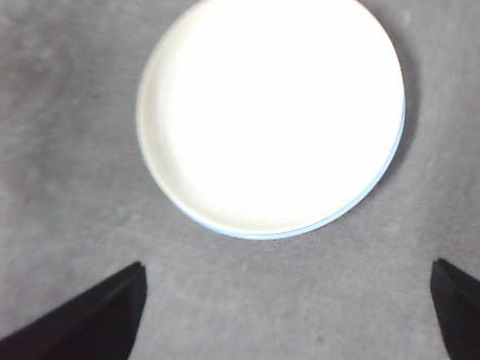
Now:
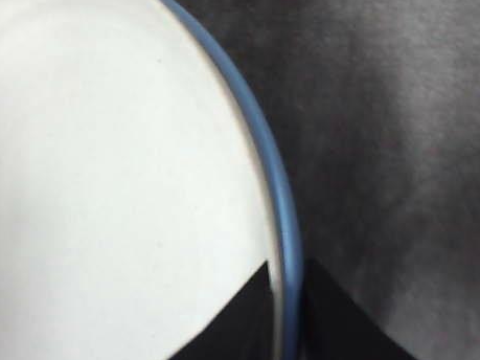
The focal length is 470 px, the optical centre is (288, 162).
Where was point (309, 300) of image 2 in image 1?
on the gripper
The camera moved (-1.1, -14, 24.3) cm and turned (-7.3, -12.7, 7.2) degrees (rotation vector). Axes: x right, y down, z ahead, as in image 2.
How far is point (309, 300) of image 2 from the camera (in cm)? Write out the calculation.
Same point in image 1: it moves with the camera, so can't triangulate
Depth by eye ≈ 10.1 cm
